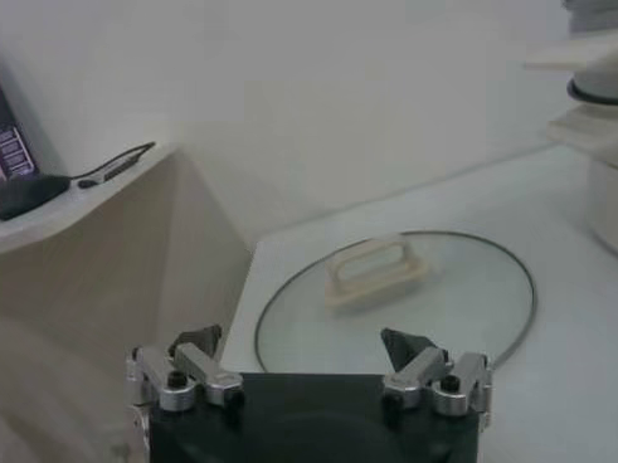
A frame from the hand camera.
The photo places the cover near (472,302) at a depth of 39.3 centimetres.
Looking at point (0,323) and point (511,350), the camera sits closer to point (511,350).
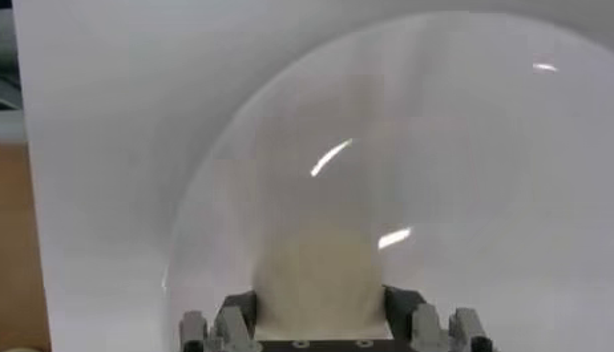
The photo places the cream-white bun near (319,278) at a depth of 22.4 centimetres.
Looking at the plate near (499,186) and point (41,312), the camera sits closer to the plate near (499,186).
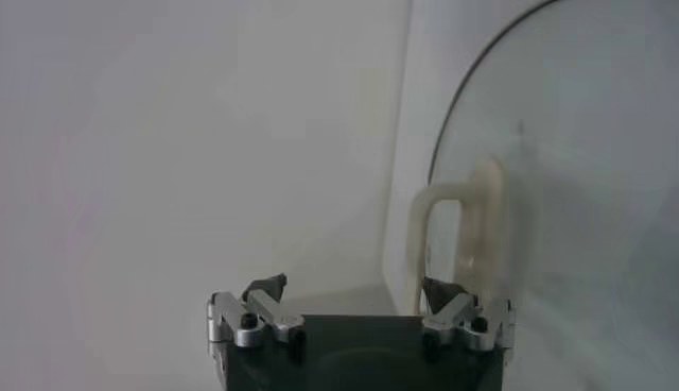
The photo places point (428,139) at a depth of 35.5 centimetres.
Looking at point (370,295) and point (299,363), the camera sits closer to point (299,363).
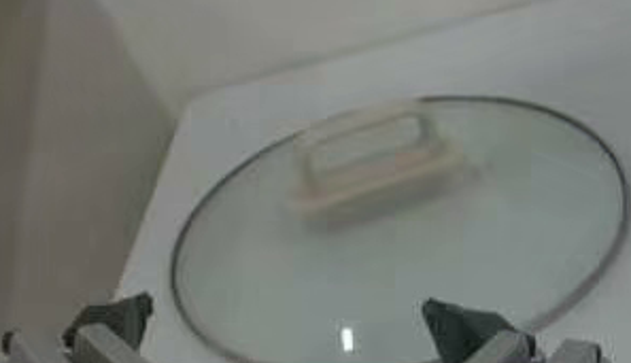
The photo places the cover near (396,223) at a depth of 43.3 centimetres.
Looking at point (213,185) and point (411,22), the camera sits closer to point (213,185).
